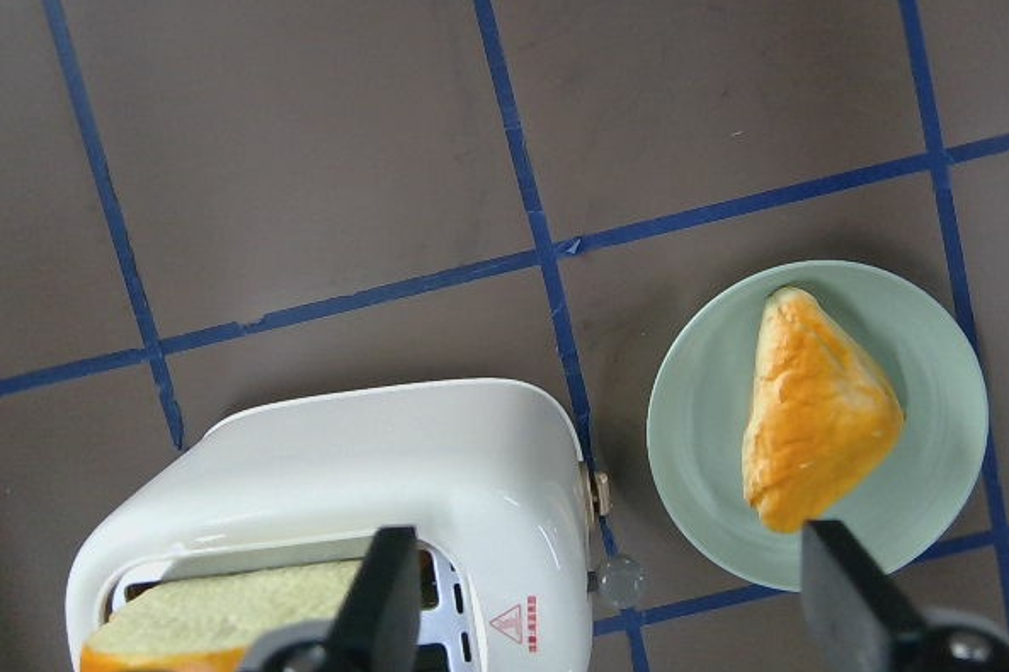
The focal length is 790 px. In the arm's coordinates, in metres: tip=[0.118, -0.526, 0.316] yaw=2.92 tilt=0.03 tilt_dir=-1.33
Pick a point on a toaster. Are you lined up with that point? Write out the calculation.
Toaster: pixel (341, 489)
Going straight down, the gripper lands at: (577, 331)
Gap right in the picture: about -0.101 m
Gap up in the picture: about -0.042 m
Picture right, in the arm's axes = (cos(yaw), sin(yaw)) = (cos(2.92), sin(2.92)) = (-0.976, 0.220)
Picture up, in the arm's axes = (-sin(yaw), cos(yaw)) = (-0.220, -0.976)
Move = gap right * picture right + gap up * picture up = -0.101 * (-0.976, 0.220) + (-0.042) * (-0.220, -0.976) = (0.108, 0.019) m
Target = tip + move = (0.118, -0.526) + (0.108, 0.019) = (0.226, -0.507) m
Length of the move = sqrt(0.108^2 + 0.019^2) = 0.110 m
Lined up (within 0.02 m)? 0.110 >= 0.02, so no
